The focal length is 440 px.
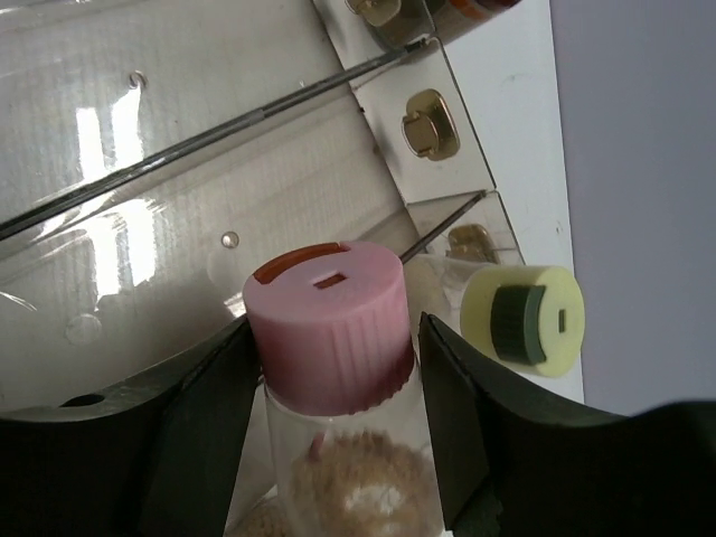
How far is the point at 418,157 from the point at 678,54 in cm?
23.1

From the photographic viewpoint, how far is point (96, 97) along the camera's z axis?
0.587ft

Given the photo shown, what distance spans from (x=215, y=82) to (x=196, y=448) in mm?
178

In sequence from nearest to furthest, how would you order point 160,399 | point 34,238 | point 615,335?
1. point 160,399
2. point 34,238
3. point 615,335

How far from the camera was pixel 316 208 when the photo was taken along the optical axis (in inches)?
9.45

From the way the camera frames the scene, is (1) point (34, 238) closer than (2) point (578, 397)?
Yes

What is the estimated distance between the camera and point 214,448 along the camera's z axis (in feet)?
0.326

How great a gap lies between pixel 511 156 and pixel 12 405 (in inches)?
13.48

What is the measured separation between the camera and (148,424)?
0.224 ft

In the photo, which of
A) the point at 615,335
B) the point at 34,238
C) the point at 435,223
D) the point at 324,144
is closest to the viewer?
the point at 34,238

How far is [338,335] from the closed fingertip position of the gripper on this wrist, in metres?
0.041

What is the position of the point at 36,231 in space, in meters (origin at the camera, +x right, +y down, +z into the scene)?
(-0.124, -0.017, 0.167)

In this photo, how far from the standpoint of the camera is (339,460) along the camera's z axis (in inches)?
4.70

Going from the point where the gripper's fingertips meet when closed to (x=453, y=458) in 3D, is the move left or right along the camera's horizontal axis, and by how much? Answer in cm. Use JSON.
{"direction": "right", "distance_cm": 2.7}

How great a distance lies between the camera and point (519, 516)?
64mm

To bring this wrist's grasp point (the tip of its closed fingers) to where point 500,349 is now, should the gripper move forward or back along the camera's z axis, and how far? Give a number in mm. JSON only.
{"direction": "forward", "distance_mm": 28}

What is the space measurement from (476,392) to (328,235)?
6.75 inches

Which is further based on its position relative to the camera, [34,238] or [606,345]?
[606,345]

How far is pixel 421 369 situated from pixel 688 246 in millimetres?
300

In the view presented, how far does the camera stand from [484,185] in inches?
8.95

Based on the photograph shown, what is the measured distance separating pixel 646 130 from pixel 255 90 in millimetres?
302

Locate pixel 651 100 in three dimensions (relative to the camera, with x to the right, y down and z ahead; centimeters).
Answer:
(22.6, -13.5, 33.3)

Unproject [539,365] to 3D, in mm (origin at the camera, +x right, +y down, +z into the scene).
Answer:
(72, 36, 172)

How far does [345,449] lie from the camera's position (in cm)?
11.9

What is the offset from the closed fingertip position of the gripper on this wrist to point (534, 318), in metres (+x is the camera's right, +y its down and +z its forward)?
(0.075, 0.000, 0.021)

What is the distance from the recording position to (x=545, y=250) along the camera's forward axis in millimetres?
372

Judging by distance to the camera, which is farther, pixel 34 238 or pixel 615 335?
pixel 615 335
